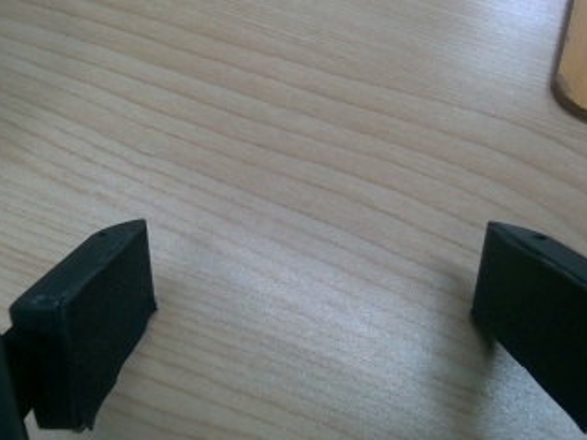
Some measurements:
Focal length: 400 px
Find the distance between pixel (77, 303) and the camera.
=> 5.9 centimeters
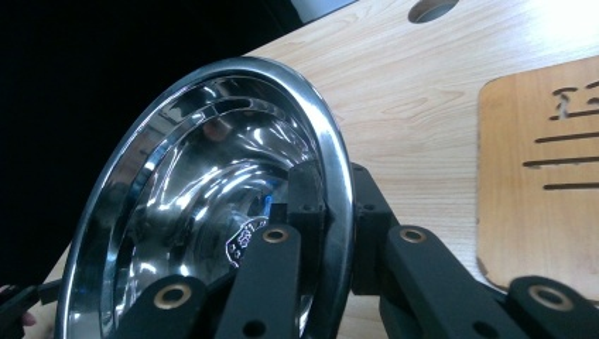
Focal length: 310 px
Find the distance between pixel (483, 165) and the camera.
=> 17.9 centimeters
